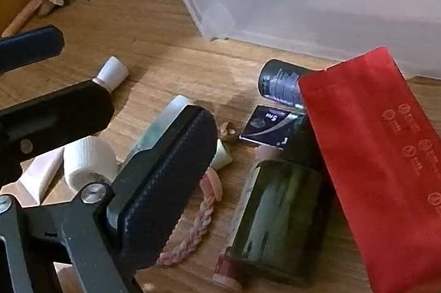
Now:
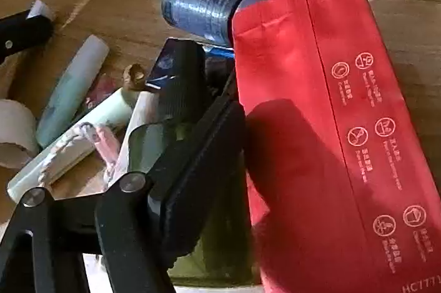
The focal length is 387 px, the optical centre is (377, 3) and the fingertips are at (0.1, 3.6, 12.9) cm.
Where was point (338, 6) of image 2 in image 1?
[380, 76]
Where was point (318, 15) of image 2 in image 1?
[366, 81]
